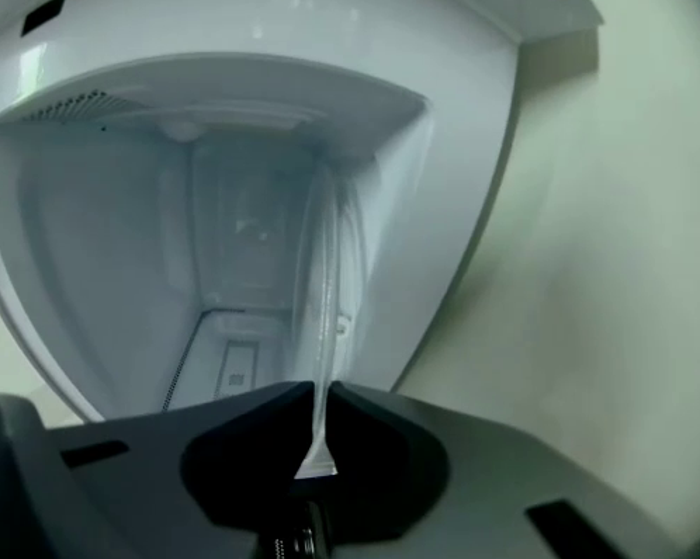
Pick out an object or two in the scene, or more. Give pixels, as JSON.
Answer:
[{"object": "clear glass plate", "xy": [322, 312]}]

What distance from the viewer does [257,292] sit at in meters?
0.35

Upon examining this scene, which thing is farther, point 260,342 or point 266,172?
point 260,342

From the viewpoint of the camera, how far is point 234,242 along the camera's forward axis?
29.6 cm

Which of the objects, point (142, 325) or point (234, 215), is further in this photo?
point (234, 215)

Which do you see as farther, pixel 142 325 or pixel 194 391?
pixel 194 391

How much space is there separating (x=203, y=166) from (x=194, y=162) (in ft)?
0.04

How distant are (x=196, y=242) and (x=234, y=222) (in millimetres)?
64

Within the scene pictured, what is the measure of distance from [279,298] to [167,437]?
34.0 cm

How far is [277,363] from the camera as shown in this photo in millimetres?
313

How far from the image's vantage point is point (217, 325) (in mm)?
314

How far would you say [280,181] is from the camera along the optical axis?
27.5 cm

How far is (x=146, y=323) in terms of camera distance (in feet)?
0.52

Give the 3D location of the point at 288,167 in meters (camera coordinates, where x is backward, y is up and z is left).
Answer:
(-0.269, 0.159, 0.083)

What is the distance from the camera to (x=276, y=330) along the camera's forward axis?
355mm

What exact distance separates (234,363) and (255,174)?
287mm

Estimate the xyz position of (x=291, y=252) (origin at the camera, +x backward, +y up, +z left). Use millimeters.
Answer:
(-333, 45, 94)

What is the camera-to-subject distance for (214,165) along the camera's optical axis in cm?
22.3
